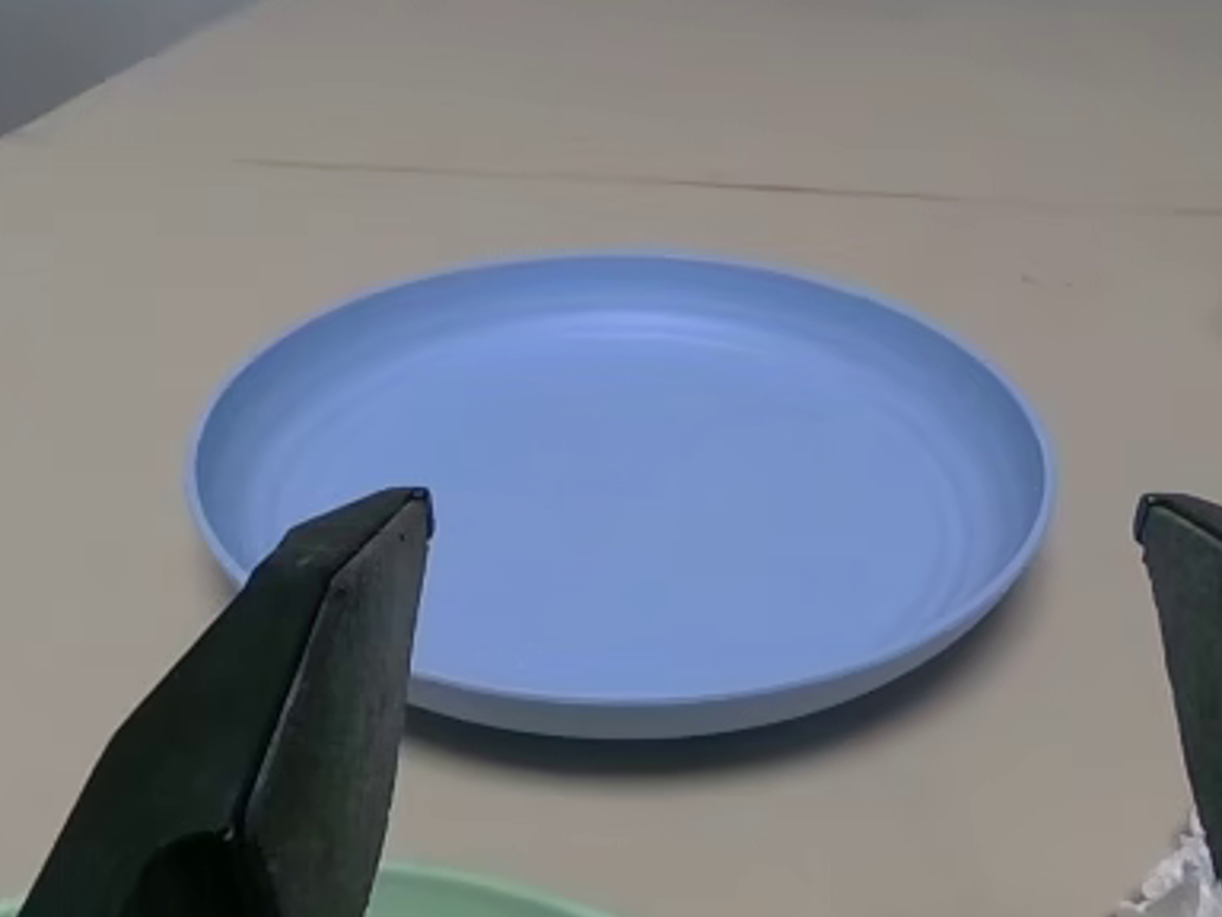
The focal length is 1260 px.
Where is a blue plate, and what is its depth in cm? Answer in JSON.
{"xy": [733, 491], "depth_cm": 29.0}
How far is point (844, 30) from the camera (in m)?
0.753
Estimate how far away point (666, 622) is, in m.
0.249
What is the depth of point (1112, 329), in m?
0.387
